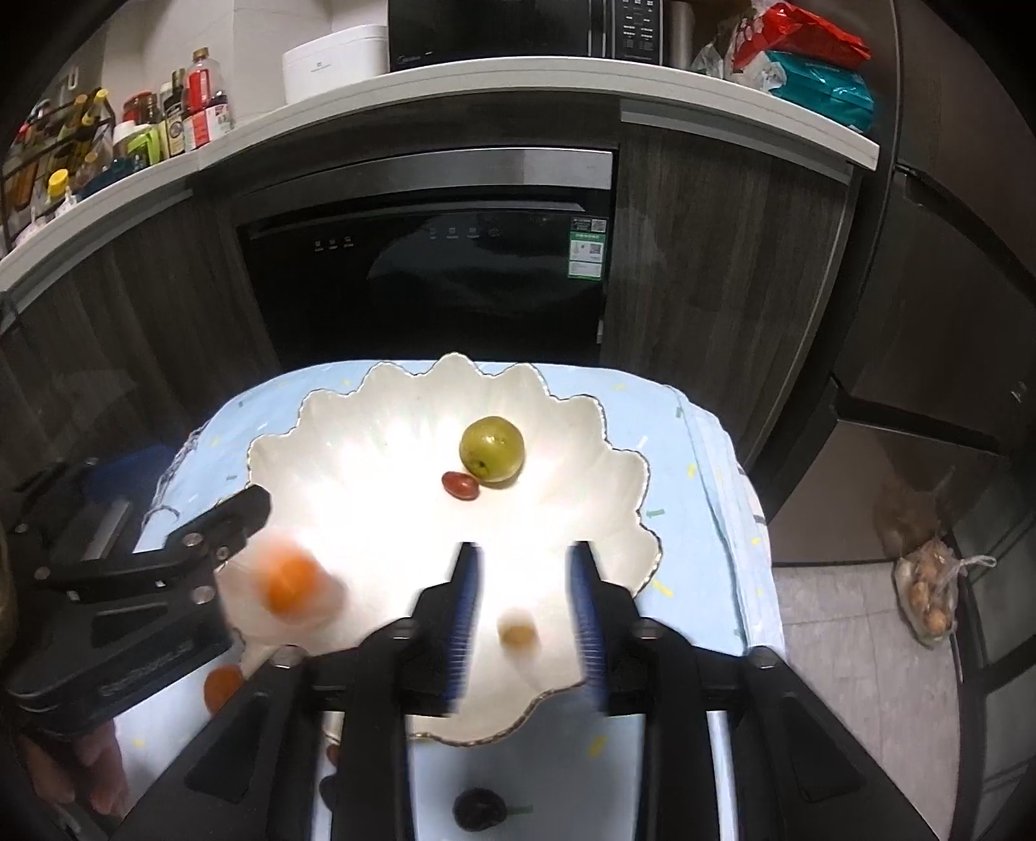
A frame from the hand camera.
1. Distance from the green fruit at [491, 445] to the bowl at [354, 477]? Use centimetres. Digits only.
12.1
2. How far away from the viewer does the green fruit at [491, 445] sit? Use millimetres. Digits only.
280
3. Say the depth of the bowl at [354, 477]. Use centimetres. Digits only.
30.5
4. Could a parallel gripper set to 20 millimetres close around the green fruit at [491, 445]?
no
